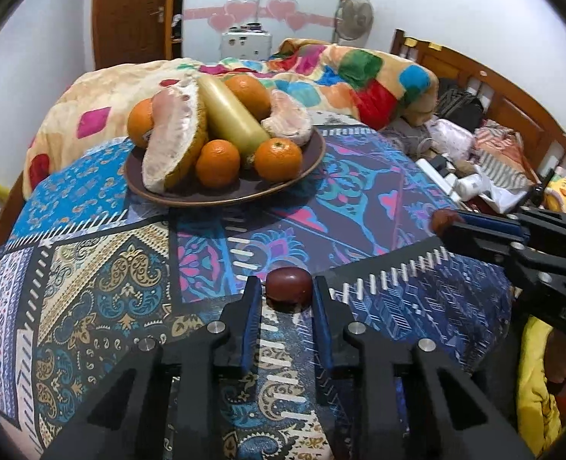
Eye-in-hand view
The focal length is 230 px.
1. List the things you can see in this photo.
A black gripper, a small reddish-brown ball, a plate of orange and yellow fruit, patterned cloths, a colourful blanket, a fan, a wooden frame and some clutter.
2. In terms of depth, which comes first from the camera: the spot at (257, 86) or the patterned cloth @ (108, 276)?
Pretty sure it's the patterned cloth @ (108, 276).
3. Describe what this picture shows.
A black gripper has a small reddish-brown ball between its fingers above a patterned cloth, with a plate of fruit behind it and a wooden-framed bed or seat in the background.
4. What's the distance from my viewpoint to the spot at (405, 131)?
I'd estimate 61.1 centimetres.
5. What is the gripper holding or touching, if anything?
A small, round, reddish-brown object
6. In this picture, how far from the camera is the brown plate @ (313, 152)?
Close to 19.8 centimetres.
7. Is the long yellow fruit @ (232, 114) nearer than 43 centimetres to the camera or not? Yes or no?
Yes
